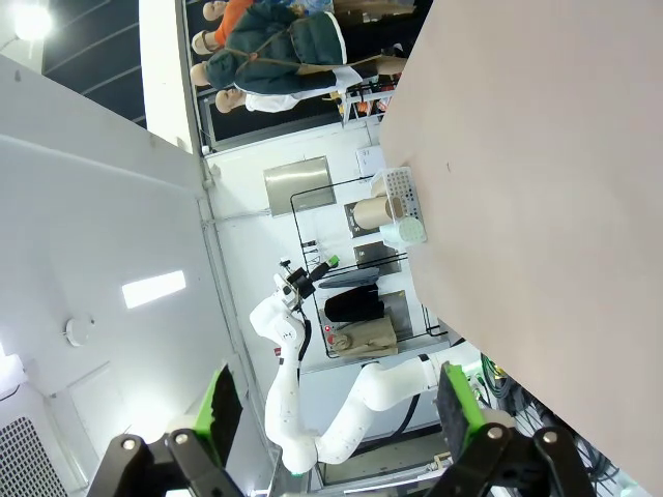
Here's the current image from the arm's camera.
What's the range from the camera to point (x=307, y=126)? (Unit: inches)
Roughly 164.6 in.
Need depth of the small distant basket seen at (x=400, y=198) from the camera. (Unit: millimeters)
Roughly 898 mm.
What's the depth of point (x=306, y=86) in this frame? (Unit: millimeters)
Roughly 1976 mm.
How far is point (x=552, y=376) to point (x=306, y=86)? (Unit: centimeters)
Roughly 198.9 cm.
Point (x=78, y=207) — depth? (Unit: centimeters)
Roughly 199.3 cm.
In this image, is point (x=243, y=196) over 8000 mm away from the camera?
Nope.
